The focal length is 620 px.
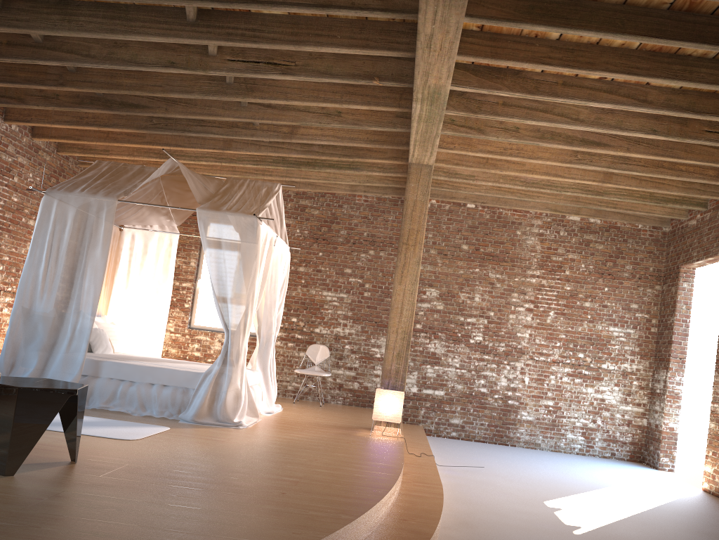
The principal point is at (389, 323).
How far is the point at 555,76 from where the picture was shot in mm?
5642

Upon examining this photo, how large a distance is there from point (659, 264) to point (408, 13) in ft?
22.3

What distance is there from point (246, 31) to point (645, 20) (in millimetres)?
3098

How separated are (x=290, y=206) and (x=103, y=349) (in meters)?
3.93

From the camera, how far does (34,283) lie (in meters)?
6.17

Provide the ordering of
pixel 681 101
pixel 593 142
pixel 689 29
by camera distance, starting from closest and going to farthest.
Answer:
1. pixel 689 29
2. pixel 681 101
3. pixel 593 142

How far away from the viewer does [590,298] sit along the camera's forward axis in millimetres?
9719

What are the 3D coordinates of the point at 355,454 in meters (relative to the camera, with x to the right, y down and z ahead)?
(-0.30, 1.14, 5.40)

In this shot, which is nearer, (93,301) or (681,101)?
(681,101)

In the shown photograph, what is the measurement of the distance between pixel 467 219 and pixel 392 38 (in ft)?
16.1

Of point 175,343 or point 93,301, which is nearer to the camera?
point 93,301

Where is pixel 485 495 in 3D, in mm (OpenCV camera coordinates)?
(906, 1620, 5850)

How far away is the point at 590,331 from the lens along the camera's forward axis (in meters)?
9.69

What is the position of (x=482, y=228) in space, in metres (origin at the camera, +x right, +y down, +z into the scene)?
(1.45, -1.51, 9.78)

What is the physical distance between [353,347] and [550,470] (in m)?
3.54

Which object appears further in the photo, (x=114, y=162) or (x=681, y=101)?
(x=114, y=162)

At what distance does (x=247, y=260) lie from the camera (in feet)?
20.5

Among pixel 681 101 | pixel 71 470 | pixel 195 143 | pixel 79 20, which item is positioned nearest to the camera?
pixel 71 470

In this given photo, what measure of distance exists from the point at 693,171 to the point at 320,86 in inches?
177

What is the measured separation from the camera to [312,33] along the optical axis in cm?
508

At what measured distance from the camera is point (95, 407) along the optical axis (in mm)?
6046

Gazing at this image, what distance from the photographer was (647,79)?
5075 mm

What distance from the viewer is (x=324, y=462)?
488 cm
